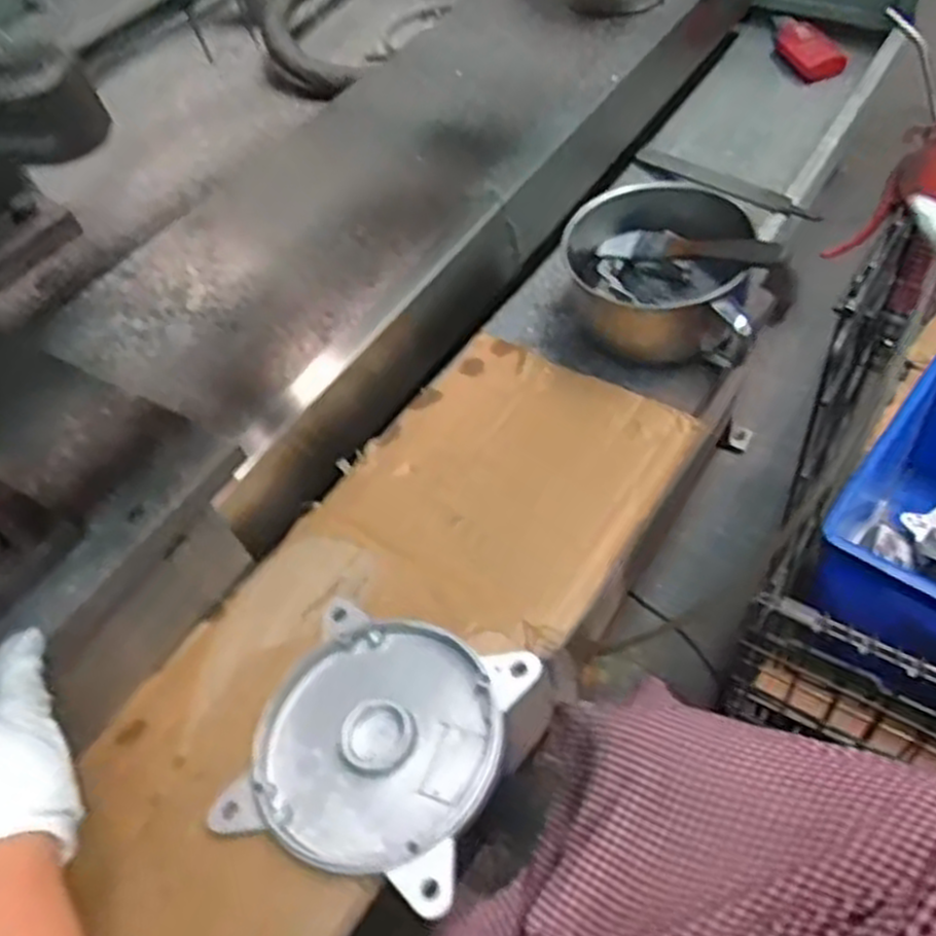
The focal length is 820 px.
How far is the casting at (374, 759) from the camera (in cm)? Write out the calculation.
Edge pixels: (430, 624), (326, 871)
Actual size: about 15.6 cm
Size in the image = sqrt((430 - 326)^2 + (871 - 624)^2) = 268 px
Depth = focal length * actual size / size in the image = 820 * 15.6 / 268 = 47.7 cm
